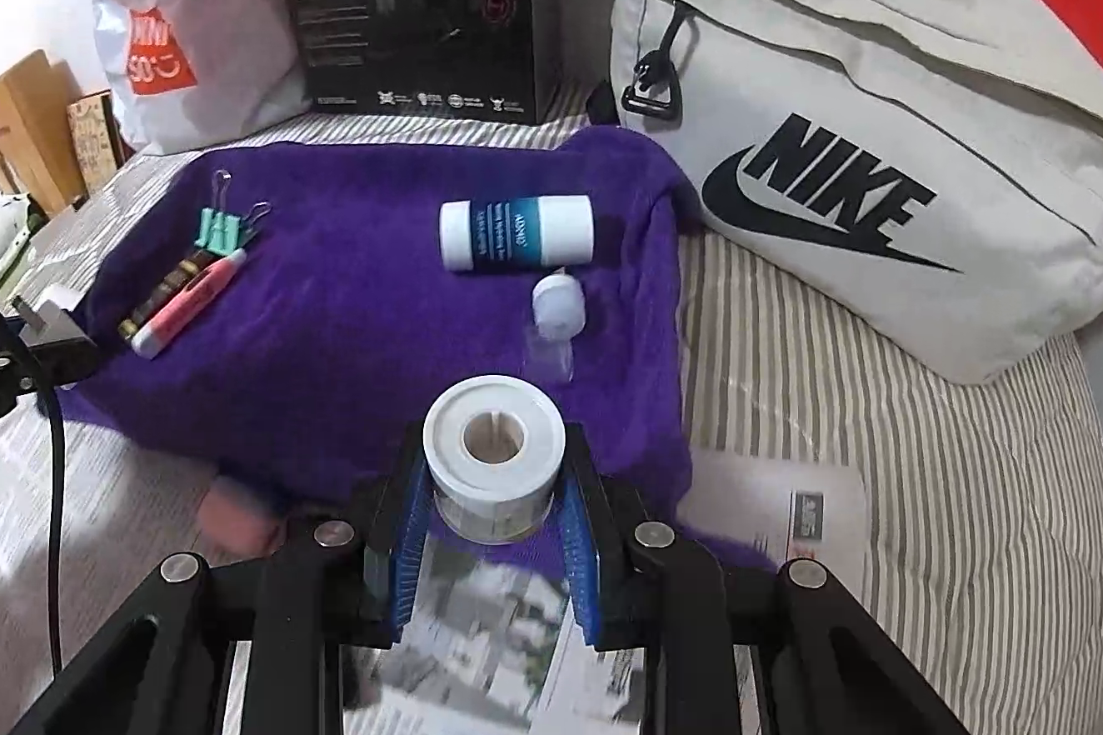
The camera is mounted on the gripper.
Consider two claims. First: the white tape roll at [495, 437] is farther from the lens than the striped bedcover at [925, 444]. Second: the striped bedcover at [925, 444] is farther from the lens than the white tape roll at [495, 437]. Which one is correct, the second claim or the first claim?
A. the second claim
B. the first claim
A.
If a pointer moved straight across the picture from left to right, would it pass the striped bedcover at [925, 444] before the white tape roll at [495, 437]?
A. yes
B. no
B.
Looking from the camera, where would a wedge on the white tape roll at [495, 437] stop it from drifting sideways into the striped bedcover at [925, 444], right or left?
A. right
B. left
A.
If a function returns true when its first argument is farther from the camera, does `check(the white tape roll at [495, 437], the striped bedcover at [925, 444])` return true?
A. no
B. yes
A.
